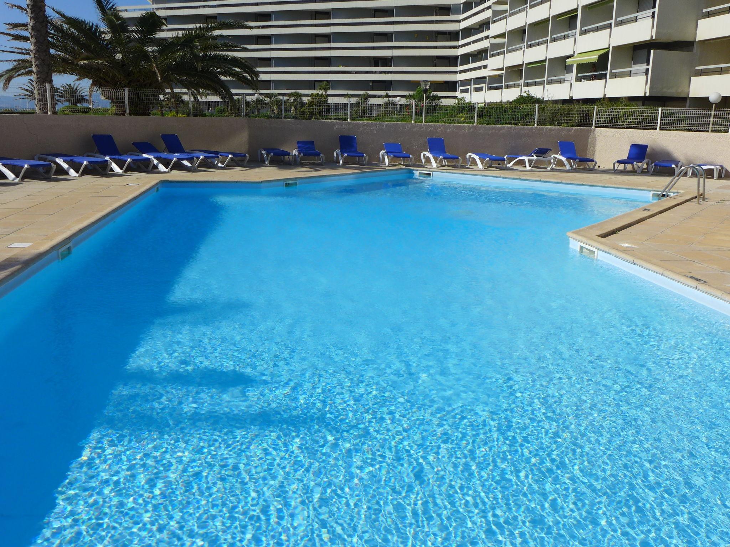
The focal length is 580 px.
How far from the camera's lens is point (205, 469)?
2.94 metres

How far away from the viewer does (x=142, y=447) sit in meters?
3.12

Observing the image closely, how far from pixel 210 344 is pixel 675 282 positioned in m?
4.33

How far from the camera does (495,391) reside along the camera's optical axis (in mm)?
3893

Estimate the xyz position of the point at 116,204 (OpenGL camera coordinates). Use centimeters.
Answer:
(-367, 101, -854)

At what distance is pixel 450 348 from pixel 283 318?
1.51 meters

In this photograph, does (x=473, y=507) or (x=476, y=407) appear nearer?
(x=473, y=507)

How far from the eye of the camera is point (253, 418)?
11.3 feet

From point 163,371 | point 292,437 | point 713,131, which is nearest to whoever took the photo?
point 292,437

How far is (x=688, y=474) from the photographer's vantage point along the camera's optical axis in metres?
3.00

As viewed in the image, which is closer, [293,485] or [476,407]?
[293,485]

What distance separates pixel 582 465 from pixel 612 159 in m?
15.8

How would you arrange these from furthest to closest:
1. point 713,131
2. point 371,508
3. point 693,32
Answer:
point 693,32 → point 713,131 → point 371,508

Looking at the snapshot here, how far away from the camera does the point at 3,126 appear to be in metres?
12.3

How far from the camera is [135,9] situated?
64.3 metres

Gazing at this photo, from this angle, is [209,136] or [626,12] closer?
[209,136]

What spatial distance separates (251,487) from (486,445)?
131 centimetres

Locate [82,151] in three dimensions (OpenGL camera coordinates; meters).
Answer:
(-6.68, 2.89, -13.71)

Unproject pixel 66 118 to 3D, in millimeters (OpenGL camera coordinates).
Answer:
(-6863, 3565, -13352)

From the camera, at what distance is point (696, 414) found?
361cm

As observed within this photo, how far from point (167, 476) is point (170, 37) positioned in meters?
16.1

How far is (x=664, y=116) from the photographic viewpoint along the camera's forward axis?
1628cm

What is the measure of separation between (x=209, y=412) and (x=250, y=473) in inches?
27.2
